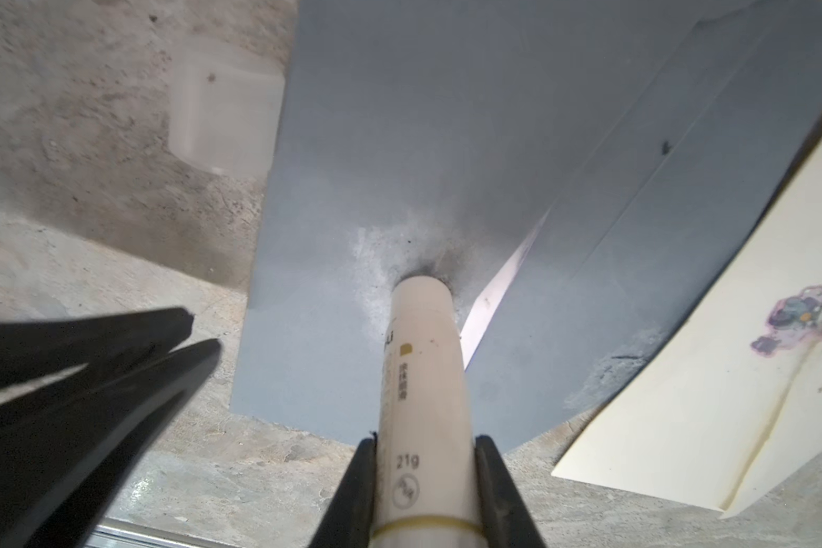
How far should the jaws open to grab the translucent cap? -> The estimated width of the translucent cap is 3 centimetres.
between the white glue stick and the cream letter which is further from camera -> For the white glue stick versus the cream letter, the deeper object is the cream letter.
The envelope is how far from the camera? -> The envelope lies at roughly 10 centimetres from the camera.
